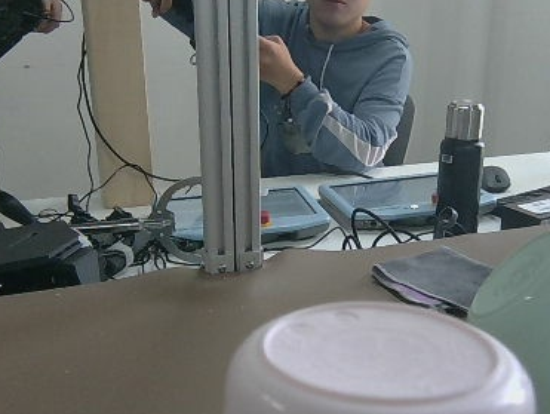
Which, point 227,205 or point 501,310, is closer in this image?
point 501,310

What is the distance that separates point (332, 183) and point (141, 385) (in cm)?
88.4

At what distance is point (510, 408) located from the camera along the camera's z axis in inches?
4.84

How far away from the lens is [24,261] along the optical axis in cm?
80.1

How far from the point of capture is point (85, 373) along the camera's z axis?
1.990 ft

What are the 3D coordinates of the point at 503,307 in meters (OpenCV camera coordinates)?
(0.087, 0.039, 0.259)

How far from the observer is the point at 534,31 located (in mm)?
2568

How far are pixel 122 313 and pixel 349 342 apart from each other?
0.609 metres

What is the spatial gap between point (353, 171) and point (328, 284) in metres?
0.799

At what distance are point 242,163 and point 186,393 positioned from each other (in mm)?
283

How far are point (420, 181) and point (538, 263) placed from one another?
116.3 centimetres

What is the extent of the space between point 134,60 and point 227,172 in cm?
62.6

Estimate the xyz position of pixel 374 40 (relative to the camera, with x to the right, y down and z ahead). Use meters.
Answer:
(0.253, -0.422, 1.762)

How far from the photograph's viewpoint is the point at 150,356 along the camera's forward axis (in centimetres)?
63.1

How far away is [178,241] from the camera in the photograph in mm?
1132

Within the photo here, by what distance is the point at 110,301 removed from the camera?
73.8cm

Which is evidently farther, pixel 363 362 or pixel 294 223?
pixel 294 223

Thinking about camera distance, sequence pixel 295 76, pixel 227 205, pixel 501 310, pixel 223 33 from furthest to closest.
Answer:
pixel 295 76
pixel 227 205
pixel 223 33
pixel 501 310

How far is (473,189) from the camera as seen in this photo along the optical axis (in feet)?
3.537

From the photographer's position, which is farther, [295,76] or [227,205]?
[295,76]

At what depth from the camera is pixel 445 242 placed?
2.929 feet

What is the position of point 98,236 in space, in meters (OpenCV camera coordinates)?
(-0.272, 0.046, 1.085)

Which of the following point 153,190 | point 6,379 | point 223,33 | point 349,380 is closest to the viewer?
point 349,380
